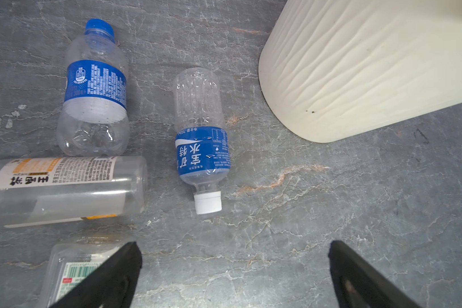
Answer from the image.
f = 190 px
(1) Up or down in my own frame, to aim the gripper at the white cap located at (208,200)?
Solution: down
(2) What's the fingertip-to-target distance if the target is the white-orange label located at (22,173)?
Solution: about 7.5 inches
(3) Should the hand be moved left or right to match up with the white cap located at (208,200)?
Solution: left
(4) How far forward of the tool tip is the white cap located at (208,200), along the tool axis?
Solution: about 4.0 inches
